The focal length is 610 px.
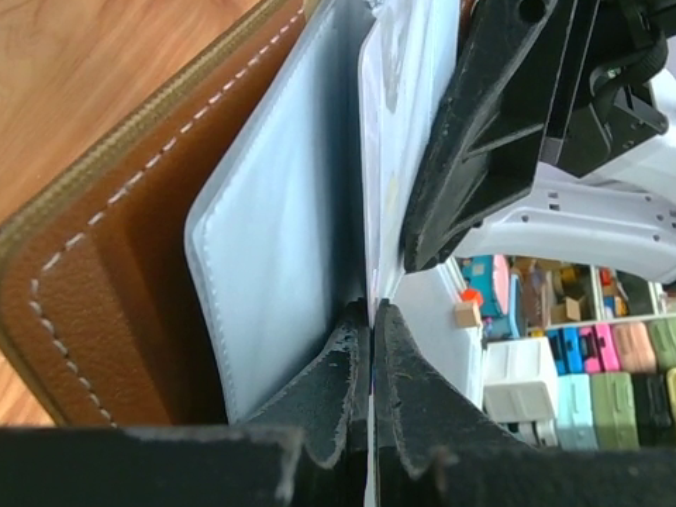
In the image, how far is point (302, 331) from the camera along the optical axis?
0.112 metres

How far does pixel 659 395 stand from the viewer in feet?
12.468

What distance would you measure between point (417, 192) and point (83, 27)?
0.269m

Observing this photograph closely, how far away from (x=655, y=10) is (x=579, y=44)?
0.289ft

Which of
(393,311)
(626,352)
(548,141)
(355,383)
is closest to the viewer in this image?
(355,383)

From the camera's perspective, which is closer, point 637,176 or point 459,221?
point 459,221

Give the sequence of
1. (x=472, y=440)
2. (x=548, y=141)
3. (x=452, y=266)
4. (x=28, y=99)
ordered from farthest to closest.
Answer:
(x=452, y=266) > (x=28, y=99) > (x=548, y=141) > (x=472, y=440)

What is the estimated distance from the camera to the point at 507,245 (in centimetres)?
45.2

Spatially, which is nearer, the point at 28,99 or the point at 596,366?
the point at 28,99

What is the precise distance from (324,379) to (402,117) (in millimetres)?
56

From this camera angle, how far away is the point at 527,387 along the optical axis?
3.396m

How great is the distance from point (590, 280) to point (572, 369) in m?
0.840

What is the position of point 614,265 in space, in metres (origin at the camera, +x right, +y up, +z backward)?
(0.217, -0.009, -0.463)

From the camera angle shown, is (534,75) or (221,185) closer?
(221,185)

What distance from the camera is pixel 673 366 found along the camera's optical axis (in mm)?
3845

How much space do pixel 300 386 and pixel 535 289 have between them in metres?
4.761

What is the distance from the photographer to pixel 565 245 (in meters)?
0.451

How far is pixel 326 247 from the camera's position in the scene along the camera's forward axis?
0.116 meters

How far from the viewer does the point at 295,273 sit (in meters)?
0.101

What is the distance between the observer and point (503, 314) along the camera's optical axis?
389.0cm

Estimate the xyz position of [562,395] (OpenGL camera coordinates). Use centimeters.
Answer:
(145.6, -91.6, -385.9)

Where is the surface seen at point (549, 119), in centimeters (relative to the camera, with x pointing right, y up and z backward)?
(7.7, 4.9, -21.6)

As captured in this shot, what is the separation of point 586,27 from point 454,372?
70.5 centimetres
